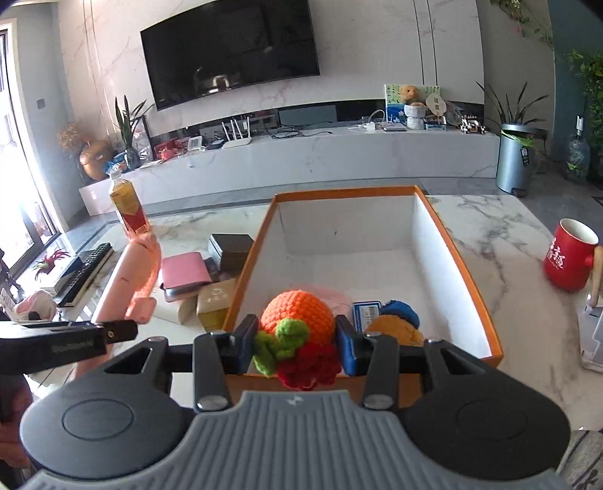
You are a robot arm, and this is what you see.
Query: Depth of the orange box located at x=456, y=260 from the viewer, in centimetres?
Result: 24.0 centimetres
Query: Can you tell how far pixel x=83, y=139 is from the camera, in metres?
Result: 1.789 metres
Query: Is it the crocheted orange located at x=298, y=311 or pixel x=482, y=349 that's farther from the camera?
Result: pixel x=482, y=349
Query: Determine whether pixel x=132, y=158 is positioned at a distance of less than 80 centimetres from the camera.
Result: no
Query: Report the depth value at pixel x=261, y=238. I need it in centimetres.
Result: 32.9 centimetres
